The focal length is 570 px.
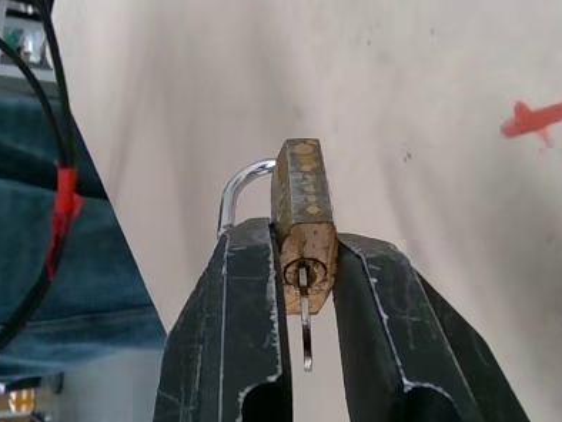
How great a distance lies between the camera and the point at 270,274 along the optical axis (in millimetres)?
77

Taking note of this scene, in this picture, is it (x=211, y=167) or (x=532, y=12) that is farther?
(x=211, y=167)

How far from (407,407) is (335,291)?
0.120 ft

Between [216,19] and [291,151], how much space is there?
168 mm

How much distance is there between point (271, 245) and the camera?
87 millimetres

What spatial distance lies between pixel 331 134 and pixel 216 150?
3.29 inches

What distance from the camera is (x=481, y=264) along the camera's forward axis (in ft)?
0.421

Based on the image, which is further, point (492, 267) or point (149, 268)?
point (149, 268)

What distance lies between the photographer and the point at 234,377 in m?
0.060

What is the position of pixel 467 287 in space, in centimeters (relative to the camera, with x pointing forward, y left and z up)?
(13.1, -4.3, -1.8)

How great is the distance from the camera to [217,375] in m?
0.060

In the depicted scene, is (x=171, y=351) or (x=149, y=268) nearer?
(x=171, y=351)

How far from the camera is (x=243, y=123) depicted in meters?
0.230

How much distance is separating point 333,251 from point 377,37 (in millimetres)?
89

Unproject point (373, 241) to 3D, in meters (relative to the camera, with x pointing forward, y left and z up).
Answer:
(0.097, -0.016, -0.005)

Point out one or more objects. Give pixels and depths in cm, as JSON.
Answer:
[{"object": "key", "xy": [305, 310], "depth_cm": 11.0}, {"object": "brass padlock", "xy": [305, 207], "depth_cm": 9.3}]

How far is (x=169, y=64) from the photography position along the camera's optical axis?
0.305 metres

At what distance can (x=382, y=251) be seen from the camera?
0.293 ft
